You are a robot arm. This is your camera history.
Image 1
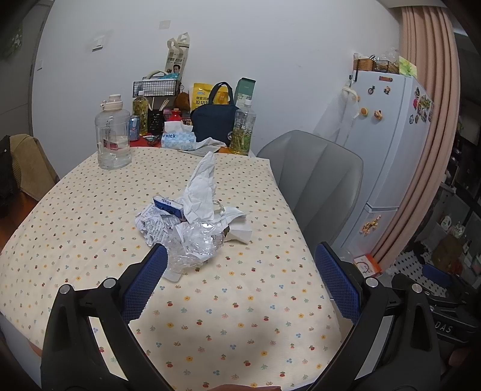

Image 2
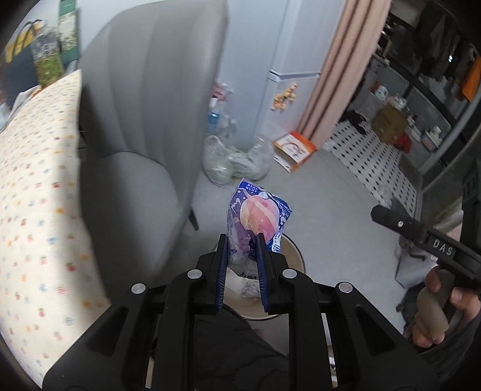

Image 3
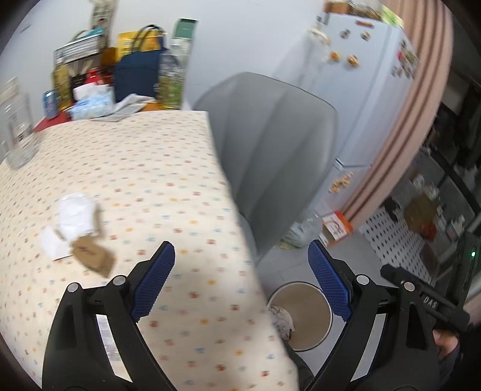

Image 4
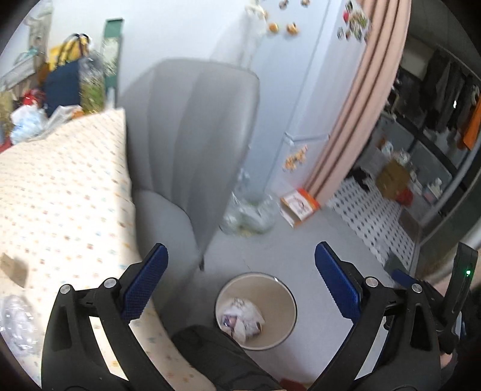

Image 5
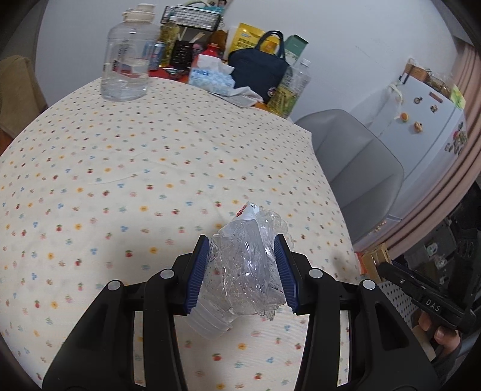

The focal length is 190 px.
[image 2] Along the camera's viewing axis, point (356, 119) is 182.8 cm out.
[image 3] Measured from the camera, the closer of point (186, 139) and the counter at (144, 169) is the counter at (144, 169).
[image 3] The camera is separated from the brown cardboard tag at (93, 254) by 14.0 cm.
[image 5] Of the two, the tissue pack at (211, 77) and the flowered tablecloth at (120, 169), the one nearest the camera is the flowered tablecloth.
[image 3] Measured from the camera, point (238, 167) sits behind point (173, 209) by 36.9 cm.
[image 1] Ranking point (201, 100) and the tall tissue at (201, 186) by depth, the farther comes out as point (201, 100).
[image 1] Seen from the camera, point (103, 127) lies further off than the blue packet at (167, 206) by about 12.2 cm.
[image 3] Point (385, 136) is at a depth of 86.9 cm.
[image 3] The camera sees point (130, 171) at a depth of 28.0 cm.
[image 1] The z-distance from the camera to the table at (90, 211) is 30.2 cm.
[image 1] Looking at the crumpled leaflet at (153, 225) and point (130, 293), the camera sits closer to point (130, 293).
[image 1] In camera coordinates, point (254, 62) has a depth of 91.3 cm.
